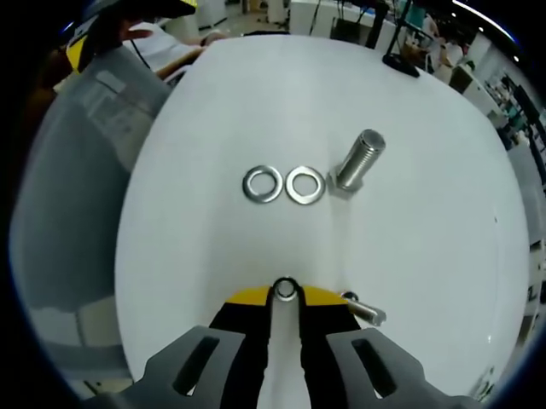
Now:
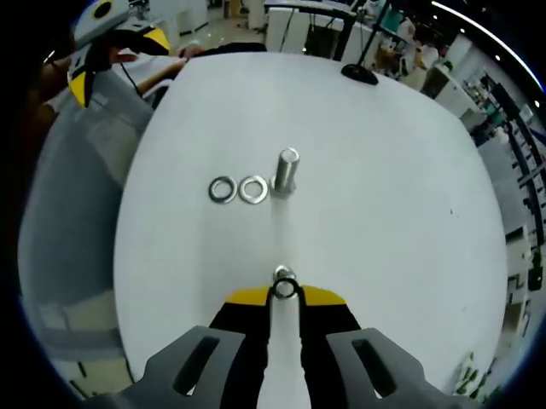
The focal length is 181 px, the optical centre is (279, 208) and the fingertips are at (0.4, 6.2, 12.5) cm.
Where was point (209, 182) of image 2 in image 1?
[242, 173]
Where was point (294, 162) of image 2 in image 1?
[378, 148]
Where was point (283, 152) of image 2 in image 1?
[362, 131]
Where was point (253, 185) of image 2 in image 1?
[303, 179]
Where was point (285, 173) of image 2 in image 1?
[359, 162]
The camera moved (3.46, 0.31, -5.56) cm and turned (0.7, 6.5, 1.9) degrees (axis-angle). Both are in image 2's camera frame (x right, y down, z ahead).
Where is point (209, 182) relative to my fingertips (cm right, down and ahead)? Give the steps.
Match in image 1: (242, 173)
Lens distortion: too large to triangulate
Estimated depth: about 21.3 cm
Right of the camera: about -8.8 cm
Down from the camera: about -3.3 cm
From the fingertips = (right, down, depth) - fingertips = (-8.8, -3.3, 21.3) - (0.4, 6.2, 12.5) = (-9.2, -9.5, 8.8) cm
Would the fingertips close on that exact spot? no
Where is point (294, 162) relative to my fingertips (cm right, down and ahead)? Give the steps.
Match in image 1: (378, 148)
Lens distortion: too large to triangulate
Estimated depth: about 15.8 cm
Right of the camera = (x - centre x) * depth / focal length = (294 - 279) * 15.8 / 181 = 1.3 cm
Down from the camera = (y - centre y) * depth / focal length = (162 - 208) * 15.8 / 181 = -4.0 cm
From the fingertips = (right, down, depth) - fingertips = (1.3, -4.0, 15.8) - (0.4, 6.2, 12.5) = (0.9, -10.2, 3.3) cm
Would the fingertips close on that exact spot? no
